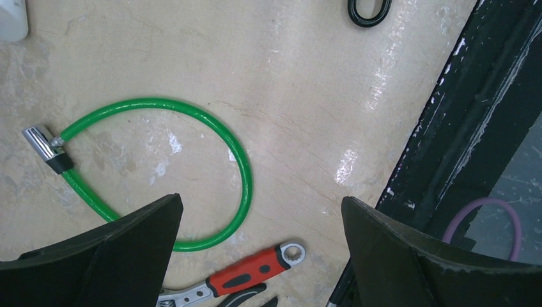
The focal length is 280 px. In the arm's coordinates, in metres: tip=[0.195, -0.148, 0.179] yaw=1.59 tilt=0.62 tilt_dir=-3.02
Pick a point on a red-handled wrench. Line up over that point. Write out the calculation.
Red-handled wrench: pixel (252, 275)
Where the gripper would land: (277, 144)
Error right in the picture ≈ -0.029 m
Error up in the picture ≈ -0.163 m
Picture right, in the arm's axes = (cos(yaw), sin(yaw)) = (cos(1.59), sin(1.59)) = (-0.019, 1.000)
Picture up, in the arm's axes = (-sin(yaw), cos(yaw)) = (-1.000, -0.019)
Move = error right · picture right + error up · picture up = -0.029 · (-0.019, 1.000) + (-0.163) · (-1.000, -0.019) = (0.164, -0.026) m
New position = tip + move = (0.195, -0.148) + (0.164, -0.026) = (0.359, -0.174) m
Length of the move = √(0.164² + (-0.026)²) = 0.166 m
Lined up to begin with (within 0.02 m)? 0.166 ≥ 0.02, so no
